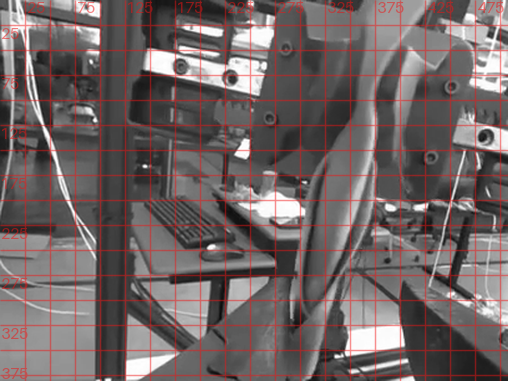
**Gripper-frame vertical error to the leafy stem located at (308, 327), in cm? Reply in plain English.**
I'd say 0.2 centimeters down.

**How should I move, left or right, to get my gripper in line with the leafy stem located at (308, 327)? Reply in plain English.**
Hmm, left.

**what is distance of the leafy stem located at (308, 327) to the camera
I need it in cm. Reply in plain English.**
The camera is 9.8 centimeters from the leafy stem located at (308, 327).

